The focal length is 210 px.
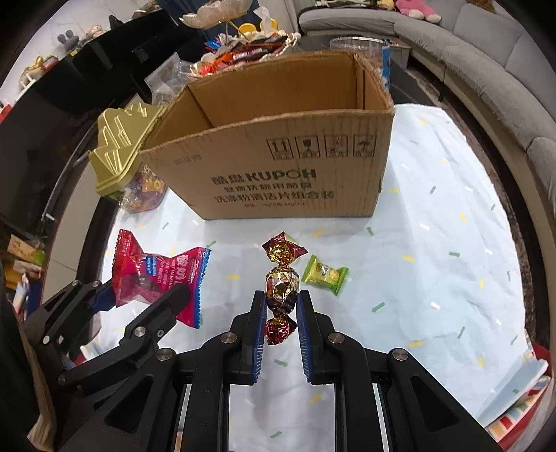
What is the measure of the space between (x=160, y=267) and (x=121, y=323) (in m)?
0.273

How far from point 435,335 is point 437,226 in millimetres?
131

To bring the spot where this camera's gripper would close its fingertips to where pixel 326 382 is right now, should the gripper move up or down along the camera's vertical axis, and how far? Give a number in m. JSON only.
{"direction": "down", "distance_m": 0.017}

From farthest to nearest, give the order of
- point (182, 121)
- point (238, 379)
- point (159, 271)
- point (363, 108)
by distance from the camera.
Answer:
point (182, 121) > point (363, 108) > point (159, 271) > point (238, 379)

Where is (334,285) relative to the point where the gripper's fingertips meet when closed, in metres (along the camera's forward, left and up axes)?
(0.084, -0.054, -0.011)

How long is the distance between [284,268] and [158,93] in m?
0.530

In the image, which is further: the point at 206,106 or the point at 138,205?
the point at 138,205

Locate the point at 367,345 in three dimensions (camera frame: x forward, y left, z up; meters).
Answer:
(0.189, -0.089, -0.109)

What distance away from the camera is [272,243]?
0.123 m

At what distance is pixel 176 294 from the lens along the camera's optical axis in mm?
120

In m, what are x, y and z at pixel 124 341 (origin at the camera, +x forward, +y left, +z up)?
(0.082, 0.084, -0.055)

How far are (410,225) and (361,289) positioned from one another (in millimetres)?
100

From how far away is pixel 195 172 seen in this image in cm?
19.2

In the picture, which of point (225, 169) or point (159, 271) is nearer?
point (159, 271)

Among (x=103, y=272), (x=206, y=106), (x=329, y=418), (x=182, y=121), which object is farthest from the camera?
(x=103, y=272)

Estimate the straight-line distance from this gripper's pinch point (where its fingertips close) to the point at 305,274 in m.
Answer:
0.100

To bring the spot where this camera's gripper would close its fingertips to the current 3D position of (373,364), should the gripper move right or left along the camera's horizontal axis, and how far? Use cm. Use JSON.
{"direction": "right", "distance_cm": 3.4}

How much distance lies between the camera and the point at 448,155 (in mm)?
245

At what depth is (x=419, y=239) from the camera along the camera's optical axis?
8.51 inches

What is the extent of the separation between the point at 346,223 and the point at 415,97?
374 mm

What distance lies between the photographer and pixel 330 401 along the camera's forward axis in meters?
0.172

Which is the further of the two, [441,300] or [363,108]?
[363,108]

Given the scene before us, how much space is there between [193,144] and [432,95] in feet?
4.832

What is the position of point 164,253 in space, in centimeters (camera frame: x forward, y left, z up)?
(29.8, 18.1, -2.2)

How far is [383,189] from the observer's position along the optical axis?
0.253 m

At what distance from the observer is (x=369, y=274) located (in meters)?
0.218

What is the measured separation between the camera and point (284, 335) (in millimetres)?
112
